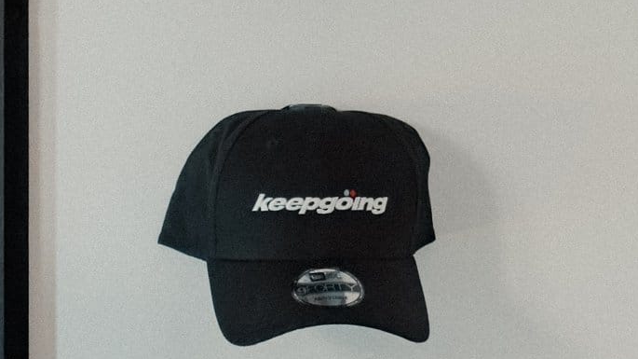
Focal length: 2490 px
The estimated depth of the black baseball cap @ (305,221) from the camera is 1.66 metres.
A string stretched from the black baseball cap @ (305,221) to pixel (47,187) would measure 0.20 metres.
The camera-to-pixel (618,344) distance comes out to 1.75 metres.
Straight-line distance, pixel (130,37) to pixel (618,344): 0.40 metres.
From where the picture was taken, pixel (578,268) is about 1.75 metres away.
